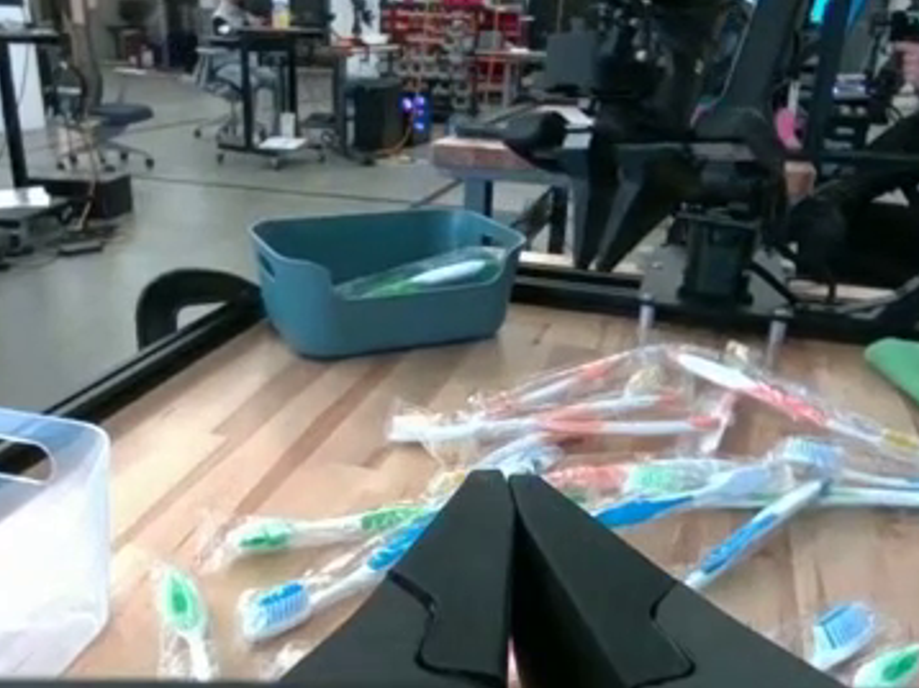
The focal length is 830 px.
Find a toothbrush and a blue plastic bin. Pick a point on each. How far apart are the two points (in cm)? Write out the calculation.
Toothbrush: pixel (278, 607), depth ≈ 35.0 cm
Blue plastic bin: pixel (399, 327), depth ≈ 63.7 cm
Gap across the image ≈ 14.2 cm
Depth gap = 63.7 - 35.0 = 28.7 cm
Straight-line distance = sqrt(gap across the image^2 + depth gap^2) = sqrt(14.2^2 + 28.7^2) = 32.0 cm
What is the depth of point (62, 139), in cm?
494.8
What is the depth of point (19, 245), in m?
3.81
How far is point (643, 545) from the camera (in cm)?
41.5
